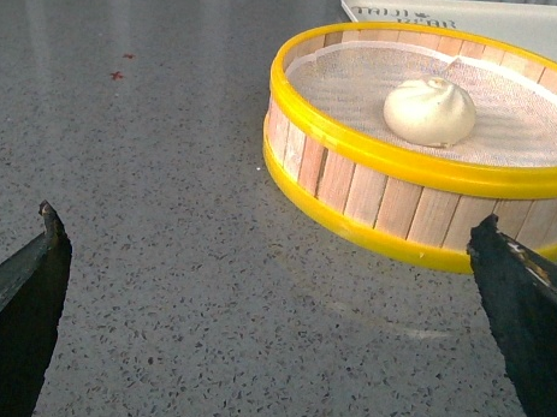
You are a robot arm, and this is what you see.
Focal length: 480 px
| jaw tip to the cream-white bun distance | 24.5 cm |
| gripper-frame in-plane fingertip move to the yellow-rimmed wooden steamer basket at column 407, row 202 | 8.6 cm to the right / 8.2 cm down |
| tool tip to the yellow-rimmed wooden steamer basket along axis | 12.1 cm |
